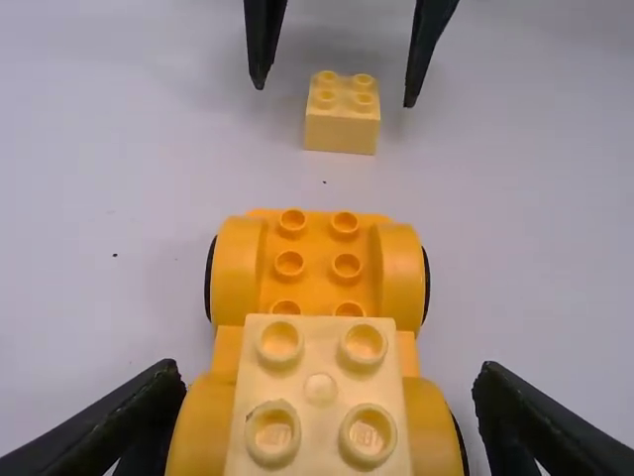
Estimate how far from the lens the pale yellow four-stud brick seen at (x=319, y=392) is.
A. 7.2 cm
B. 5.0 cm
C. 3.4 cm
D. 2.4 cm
A.
